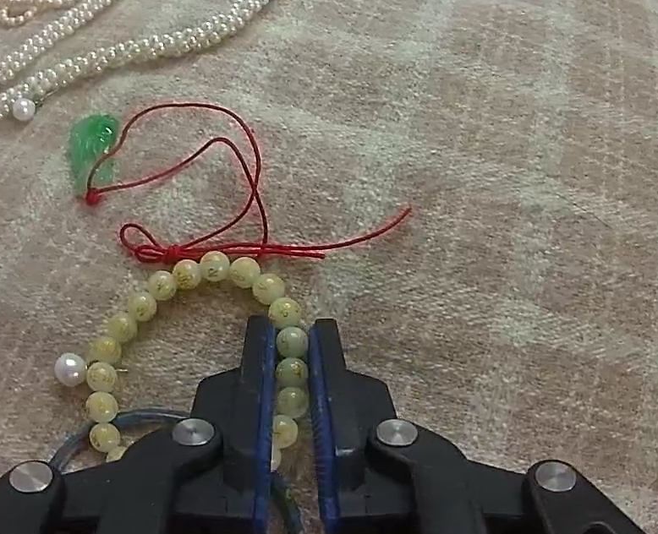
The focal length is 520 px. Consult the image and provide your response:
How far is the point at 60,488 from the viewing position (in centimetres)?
6.6

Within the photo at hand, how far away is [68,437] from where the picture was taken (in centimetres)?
11.7

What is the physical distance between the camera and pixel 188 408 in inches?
4.77

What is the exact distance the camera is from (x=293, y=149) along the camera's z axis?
0.147m

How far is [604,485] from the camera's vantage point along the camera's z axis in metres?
0.112

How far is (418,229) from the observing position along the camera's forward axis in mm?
138

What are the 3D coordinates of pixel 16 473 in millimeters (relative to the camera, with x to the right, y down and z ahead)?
(-46, 33, 65)

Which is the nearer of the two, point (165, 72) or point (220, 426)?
point (220, 426)

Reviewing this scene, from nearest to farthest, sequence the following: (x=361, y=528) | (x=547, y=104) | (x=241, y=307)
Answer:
(x=361, y=528), (x=241, y=307), (x=547, y=104)

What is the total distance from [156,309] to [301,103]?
0.075m

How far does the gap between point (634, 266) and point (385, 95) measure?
0.092m

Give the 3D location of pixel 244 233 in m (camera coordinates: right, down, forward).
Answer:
(-0.022, -0.009, 0.136)

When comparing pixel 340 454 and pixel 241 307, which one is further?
pixel 241 307

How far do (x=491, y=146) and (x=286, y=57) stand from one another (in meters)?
0.072

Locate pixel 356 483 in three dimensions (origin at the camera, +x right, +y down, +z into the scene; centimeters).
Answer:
(0.5, 3.4, 7.6)

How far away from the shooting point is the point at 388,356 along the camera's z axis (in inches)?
4.95

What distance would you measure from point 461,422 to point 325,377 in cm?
4.2

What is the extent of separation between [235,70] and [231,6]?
0.034m

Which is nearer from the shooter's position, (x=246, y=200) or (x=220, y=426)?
(x=220, y=426)

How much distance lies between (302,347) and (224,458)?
47 millimetres

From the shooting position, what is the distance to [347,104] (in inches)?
6.04

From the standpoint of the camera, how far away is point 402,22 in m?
0.167

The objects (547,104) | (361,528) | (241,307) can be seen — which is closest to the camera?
(361,528)
